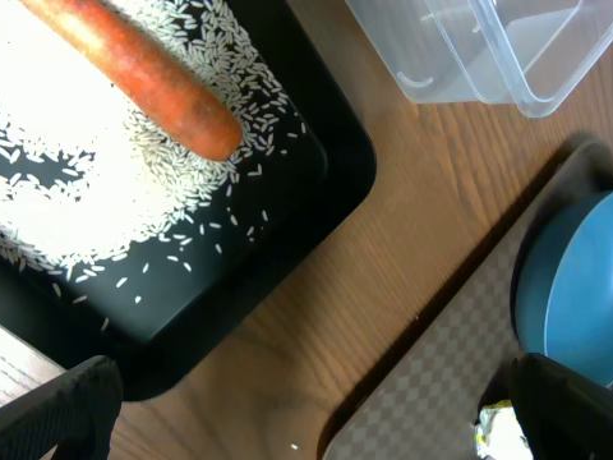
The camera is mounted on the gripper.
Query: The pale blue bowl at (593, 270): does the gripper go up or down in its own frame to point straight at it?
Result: Down.
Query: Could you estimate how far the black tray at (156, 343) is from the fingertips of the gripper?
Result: 164 mm.
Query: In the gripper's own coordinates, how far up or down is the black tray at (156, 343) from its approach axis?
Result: Down: 85 mm.
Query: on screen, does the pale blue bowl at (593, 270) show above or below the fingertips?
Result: Above.
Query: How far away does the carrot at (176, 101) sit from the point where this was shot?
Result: 190 mm.
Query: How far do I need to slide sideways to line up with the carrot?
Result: Left: 64 mm.
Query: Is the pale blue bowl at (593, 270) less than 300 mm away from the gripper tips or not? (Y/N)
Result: N.
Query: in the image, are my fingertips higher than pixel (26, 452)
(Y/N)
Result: Y.
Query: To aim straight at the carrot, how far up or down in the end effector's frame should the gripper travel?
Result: Up: 42 mm.
